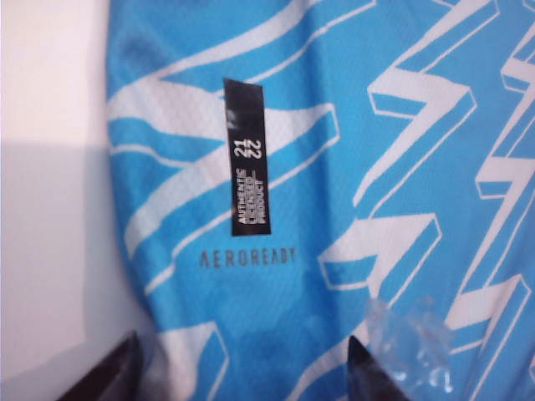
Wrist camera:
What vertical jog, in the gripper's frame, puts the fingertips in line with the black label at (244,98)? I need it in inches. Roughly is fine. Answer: Up 2 inches
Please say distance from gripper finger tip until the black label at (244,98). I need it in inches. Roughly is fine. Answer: Approx. 3 inches
